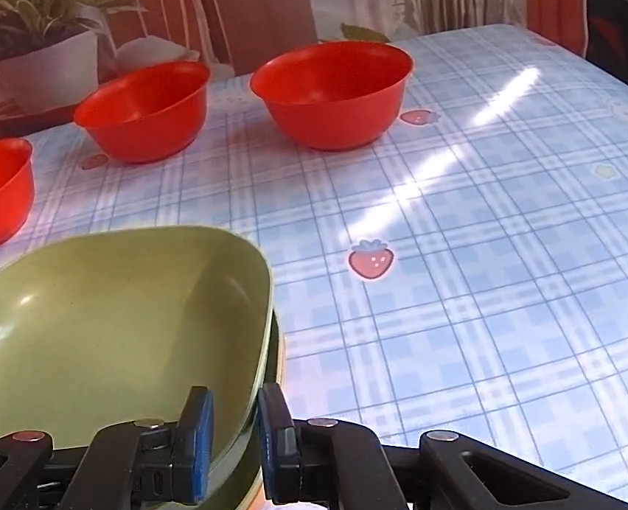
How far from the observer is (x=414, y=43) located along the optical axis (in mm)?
560

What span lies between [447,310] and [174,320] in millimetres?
141

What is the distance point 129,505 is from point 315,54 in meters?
0.423

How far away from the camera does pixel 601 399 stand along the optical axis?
0.222 meters

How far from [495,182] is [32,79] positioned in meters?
0.583

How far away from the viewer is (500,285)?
284 mm

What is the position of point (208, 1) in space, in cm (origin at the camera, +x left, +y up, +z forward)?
(12.3, 31.7, 62.6)

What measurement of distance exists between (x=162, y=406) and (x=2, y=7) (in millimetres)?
615

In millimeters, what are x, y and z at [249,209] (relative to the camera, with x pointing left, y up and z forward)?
(43, 31, 368)

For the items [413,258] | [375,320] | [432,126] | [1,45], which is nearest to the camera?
[375,320]

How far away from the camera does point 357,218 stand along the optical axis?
34.4 cm

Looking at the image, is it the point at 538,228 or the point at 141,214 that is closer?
the point at 538,228

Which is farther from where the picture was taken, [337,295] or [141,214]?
[141,214]

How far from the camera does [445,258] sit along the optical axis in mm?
306

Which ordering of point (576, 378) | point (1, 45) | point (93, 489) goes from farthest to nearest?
point (1, 45) > point (576, 378) > point (93, 489)

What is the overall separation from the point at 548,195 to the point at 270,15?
1.525 feet

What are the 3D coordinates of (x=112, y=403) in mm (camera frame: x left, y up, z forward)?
(73, -55, 187)

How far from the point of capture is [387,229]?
0.331 meters

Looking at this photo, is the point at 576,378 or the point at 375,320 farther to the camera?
the point at 375,320

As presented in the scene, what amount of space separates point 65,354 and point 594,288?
0.859ft

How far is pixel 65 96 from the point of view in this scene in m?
0.647

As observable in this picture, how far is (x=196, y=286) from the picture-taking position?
8.56 inches

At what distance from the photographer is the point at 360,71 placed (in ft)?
1.412
